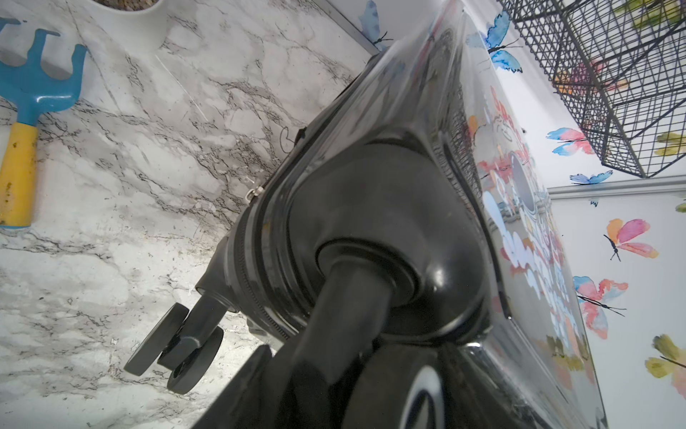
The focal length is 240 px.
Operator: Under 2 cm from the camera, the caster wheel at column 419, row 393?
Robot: no
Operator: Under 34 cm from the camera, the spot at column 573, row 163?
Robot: no
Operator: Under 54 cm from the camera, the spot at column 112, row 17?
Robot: yes
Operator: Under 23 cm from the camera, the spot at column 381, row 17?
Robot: no
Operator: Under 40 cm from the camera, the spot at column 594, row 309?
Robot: no
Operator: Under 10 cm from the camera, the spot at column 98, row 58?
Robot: no
